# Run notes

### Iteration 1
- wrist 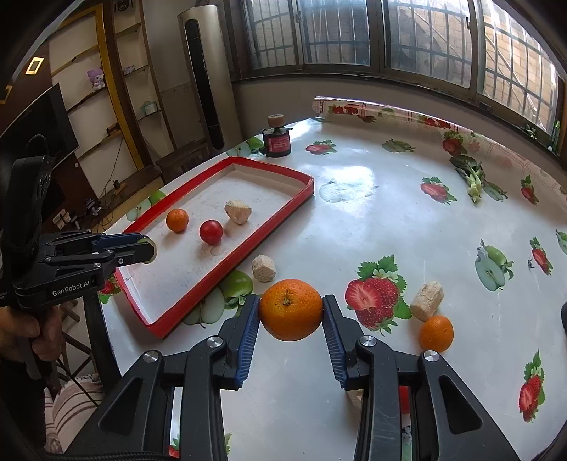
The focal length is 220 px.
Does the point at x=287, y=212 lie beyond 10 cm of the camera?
yes

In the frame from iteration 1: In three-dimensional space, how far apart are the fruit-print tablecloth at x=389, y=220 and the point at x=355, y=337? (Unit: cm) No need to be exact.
24 cm

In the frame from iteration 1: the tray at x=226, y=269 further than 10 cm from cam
yes


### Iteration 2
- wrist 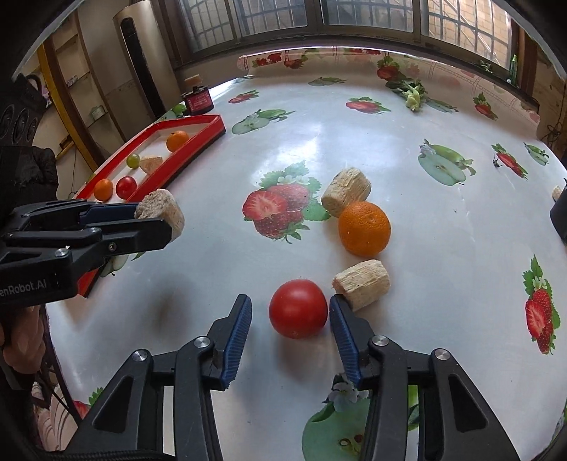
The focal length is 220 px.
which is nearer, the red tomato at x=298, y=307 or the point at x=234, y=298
the red tomato at x=298, y=307

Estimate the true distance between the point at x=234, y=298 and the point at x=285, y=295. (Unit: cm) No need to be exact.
5 cm

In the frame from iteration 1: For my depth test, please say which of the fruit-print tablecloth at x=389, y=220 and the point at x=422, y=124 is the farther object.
the point at x=422, y=124

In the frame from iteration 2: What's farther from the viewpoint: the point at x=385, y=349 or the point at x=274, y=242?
the point at x=274, y=242

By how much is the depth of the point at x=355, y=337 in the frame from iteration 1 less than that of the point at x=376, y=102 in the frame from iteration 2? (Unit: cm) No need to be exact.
22 cm

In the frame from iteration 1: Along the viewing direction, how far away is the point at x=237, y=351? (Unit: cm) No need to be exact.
7 cm

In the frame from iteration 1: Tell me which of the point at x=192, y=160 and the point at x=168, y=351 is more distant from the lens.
the point at x=192, y=160

